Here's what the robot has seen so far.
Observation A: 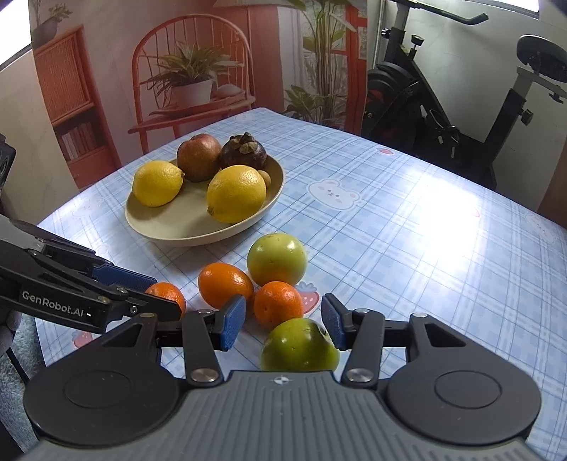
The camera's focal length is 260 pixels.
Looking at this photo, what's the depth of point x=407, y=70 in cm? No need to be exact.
84
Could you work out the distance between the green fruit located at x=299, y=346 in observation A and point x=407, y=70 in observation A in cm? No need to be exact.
115
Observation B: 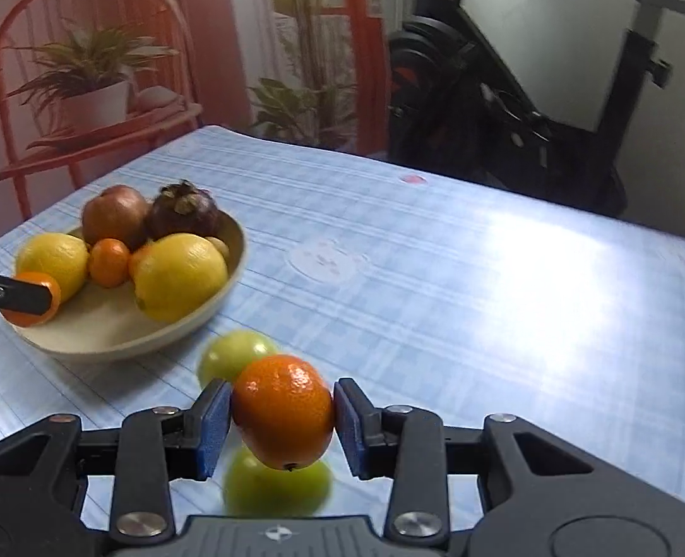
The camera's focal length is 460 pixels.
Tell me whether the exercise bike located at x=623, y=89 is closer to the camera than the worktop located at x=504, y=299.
No.
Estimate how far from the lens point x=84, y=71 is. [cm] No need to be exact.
75
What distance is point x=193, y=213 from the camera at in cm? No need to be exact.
35
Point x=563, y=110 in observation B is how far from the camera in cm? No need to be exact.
115
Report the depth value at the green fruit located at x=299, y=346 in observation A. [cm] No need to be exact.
12
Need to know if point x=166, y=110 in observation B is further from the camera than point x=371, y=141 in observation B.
No.
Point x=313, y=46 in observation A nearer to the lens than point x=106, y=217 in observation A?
No.
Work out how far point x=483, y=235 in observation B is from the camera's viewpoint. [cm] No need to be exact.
39
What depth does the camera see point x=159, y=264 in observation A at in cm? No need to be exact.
25
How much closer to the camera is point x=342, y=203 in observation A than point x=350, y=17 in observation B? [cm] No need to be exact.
71
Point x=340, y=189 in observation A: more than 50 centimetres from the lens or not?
No.
